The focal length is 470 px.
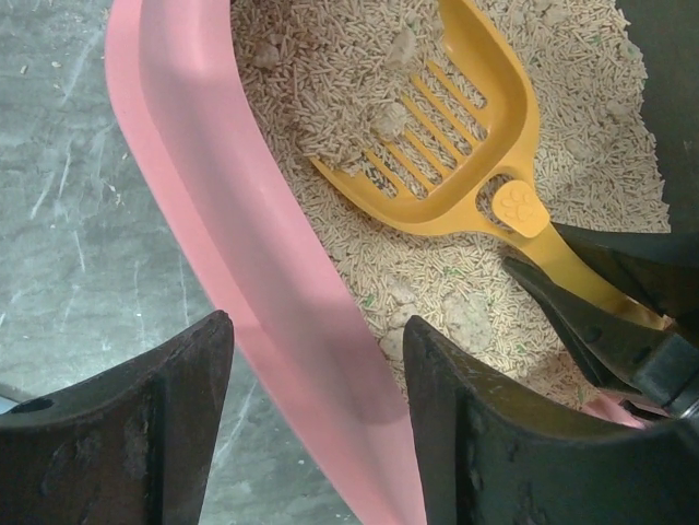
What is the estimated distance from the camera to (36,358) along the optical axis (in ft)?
0.75

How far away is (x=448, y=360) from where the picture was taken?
10.2 centimetres

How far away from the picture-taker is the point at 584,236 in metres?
0.23

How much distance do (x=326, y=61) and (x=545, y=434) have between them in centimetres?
20.8

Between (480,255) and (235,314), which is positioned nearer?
(235,314)

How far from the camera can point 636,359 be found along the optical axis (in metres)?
0.17

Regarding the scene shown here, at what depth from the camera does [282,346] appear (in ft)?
0.58

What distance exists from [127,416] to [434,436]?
6.3cm

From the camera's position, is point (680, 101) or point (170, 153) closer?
point (170, 153)

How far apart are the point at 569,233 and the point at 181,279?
19.9 centimetres

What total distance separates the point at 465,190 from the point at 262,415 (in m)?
0.16

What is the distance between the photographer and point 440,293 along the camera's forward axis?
0.870ft

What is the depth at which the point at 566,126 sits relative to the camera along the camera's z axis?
0.27 m

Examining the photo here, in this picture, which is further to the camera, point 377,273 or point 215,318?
point 377,273

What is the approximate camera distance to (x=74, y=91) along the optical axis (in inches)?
8.51

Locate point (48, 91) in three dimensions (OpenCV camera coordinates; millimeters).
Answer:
(-140, -79, 213)

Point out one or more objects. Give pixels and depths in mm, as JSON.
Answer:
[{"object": "yellow scoop", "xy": [442, 142], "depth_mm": 253}]

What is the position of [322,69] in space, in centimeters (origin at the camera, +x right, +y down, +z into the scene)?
(-1.3, -9.2, 22.4)
